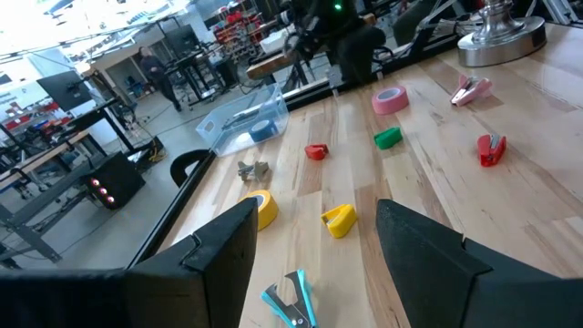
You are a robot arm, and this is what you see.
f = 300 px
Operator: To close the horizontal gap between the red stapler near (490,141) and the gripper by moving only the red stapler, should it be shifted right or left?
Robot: left
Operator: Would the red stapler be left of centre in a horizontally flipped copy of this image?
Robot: yes
